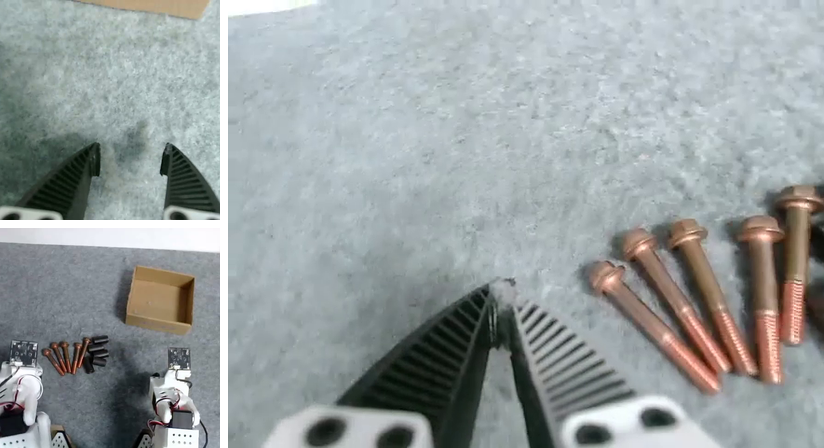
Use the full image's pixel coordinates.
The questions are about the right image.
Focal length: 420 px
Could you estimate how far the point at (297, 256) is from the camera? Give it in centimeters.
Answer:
28.6 centimeters
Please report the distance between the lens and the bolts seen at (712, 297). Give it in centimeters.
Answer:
18.9 centimeters
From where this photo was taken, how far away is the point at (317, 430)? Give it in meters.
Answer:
0.071 meters
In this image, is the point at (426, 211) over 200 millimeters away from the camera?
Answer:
yes
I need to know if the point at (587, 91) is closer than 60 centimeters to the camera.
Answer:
yes
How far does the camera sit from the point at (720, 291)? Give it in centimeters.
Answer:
19.1 centimeters
